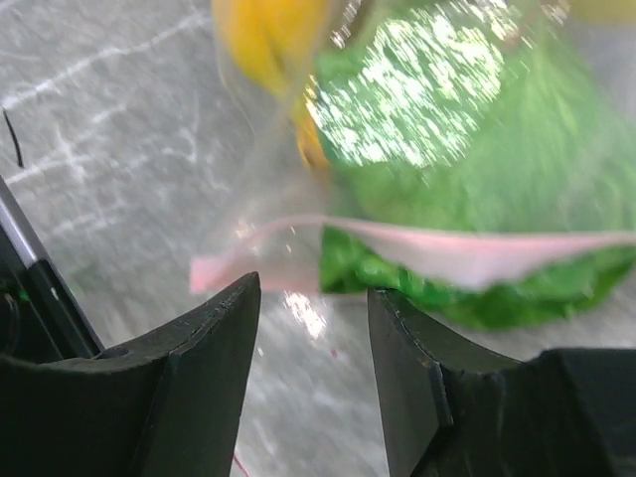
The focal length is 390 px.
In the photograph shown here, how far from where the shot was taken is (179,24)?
25.8cm

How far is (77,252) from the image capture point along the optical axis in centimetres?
25.3

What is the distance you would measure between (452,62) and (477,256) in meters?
0.067

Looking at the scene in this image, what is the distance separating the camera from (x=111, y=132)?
25.8cm

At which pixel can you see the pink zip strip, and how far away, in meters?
(477, 253), 0.116 meters

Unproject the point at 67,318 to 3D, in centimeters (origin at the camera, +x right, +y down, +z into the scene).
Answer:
(-16.4, 5.2, 24.6)

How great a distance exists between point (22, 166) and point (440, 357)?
315 millimetres

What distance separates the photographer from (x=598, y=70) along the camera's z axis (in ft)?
0.652

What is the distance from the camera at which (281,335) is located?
0.713 feet

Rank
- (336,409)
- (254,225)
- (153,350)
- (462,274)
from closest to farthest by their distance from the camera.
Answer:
(153,350)
(462,274)
(336,409)
(254,225)

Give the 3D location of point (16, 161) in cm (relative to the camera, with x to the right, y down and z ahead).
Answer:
(-21.8, -5.3, 27.3)

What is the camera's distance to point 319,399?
209 mm

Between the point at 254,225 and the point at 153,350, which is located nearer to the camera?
the point at 153,350

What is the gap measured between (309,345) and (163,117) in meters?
0.171

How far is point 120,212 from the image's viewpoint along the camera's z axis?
0.249m

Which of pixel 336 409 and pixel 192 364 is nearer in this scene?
pixel 192 364

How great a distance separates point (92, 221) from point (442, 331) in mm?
244

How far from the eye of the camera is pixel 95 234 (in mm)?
251
